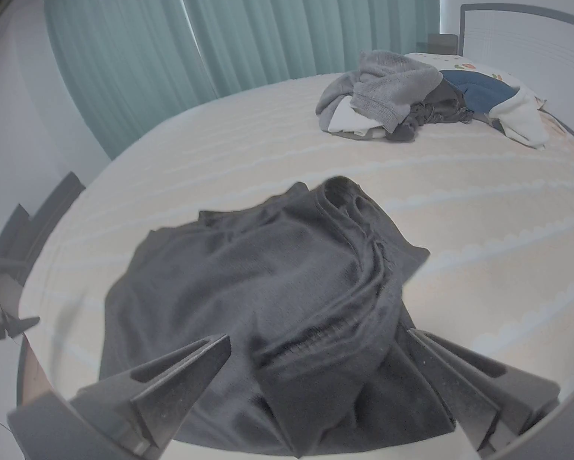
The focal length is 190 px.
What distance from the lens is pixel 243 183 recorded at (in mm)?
279

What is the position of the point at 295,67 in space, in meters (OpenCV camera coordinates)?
(0.023, -1.154, 1.148)

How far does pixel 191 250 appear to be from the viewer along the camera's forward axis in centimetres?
18.4

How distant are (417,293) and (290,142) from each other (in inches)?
12.21

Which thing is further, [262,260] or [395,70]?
[395,70]

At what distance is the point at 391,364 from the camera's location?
0.278 ft

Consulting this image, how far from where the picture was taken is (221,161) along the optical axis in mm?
354

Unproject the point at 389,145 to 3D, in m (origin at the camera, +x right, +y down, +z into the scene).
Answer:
(0.155, -0.134, 0.262)

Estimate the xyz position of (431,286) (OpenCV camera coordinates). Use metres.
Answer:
(0.112, 0.043, 0.122)

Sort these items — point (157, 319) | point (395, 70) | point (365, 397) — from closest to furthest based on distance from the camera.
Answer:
point (365, 397)
point (157, 319)
point (395, 70)

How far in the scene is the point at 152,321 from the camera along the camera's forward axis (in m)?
0.144

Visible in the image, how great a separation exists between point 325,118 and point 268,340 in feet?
1.226

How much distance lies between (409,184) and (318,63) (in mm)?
1443

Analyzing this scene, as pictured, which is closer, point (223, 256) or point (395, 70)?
point (223, 256)

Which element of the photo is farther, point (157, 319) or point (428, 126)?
point (428, 126)

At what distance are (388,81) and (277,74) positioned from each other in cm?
135.0

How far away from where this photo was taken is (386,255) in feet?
0.430

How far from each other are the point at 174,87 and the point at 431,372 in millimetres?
2015

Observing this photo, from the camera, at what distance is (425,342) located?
0.201 feet

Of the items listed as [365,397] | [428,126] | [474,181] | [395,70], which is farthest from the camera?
[428,126]

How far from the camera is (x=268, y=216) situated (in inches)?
7.66

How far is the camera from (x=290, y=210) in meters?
0.184

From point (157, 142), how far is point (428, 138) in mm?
964
